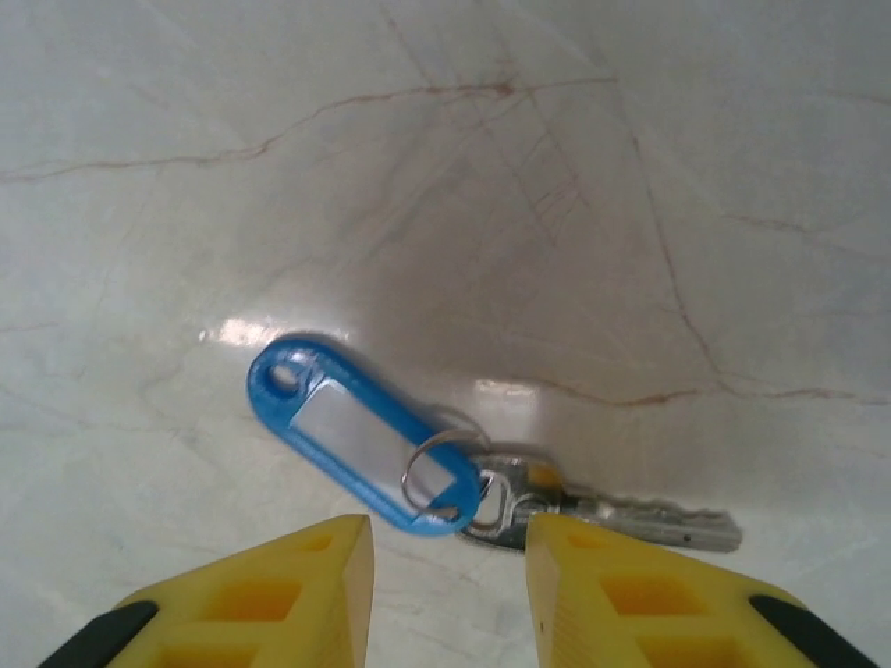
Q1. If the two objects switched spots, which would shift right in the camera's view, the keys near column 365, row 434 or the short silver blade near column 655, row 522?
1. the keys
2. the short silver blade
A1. 1

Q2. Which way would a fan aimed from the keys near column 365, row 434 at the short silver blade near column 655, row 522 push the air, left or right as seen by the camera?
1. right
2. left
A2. 1

